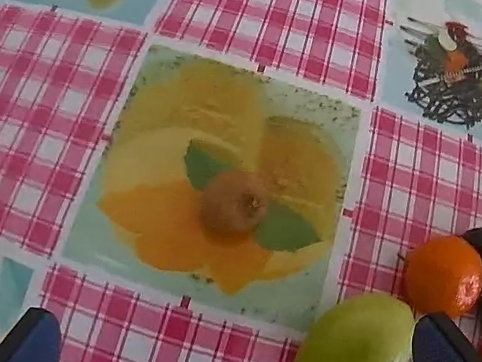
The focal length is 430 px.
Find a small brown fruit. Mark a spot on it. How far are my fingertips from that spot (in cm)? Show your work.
Where the fingertips would meet: at (232, 297), depth ≈ 13.1 cm
Small brown fruit: at (235, 197), depth ≈ 16.4 cm
Forward = object depth - fingertip depth = 16.4 - 13.1 = 3.3 cm
Right of the fingertips ≈ 0.1 cm
Down from the fingertips ≈ -3.0 cm
Total distance = sqrt(forward^2 + right^2 + down^2) = sqrt(3.3^2 + 0.1^2 + (-3.0)^2) = 4.5 cm
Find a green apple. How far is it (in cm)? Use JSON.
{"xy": [354, 351], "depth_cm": 13.9}
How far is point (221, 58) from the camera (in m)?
0.21
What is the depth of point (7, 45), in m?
0.20
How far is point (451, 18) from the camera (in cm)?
23.6
